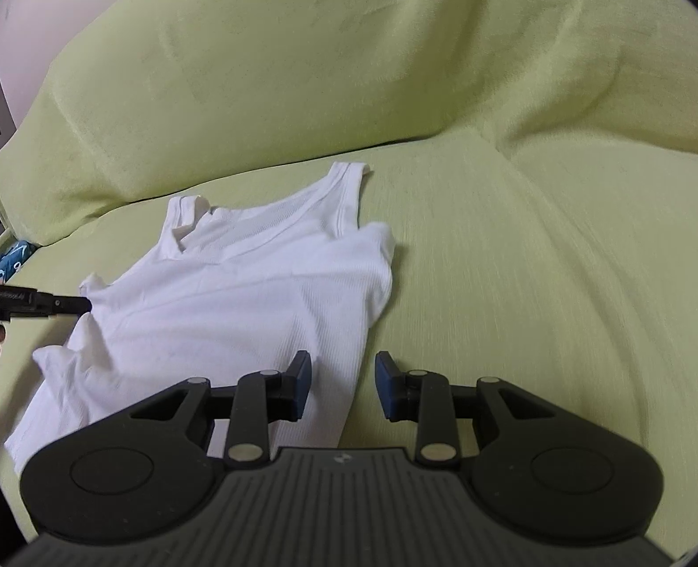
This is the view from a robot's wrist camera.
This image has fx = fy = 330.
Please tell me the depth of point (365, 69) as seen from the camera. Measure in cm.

37.5 cm

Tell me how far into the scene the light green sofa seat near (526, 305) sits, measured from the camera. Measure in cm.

18.1 cm

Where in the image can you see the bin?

not visible

